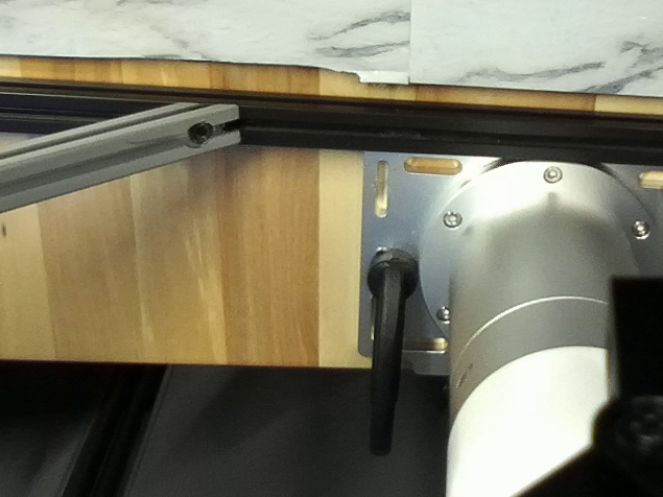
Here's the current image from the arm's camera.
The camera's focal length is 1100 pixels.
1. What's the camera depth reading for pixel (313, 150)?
55.3cm.
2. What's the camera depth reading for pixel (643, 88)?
51.3cm.
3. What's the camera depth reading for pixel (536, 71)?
51.5cm.
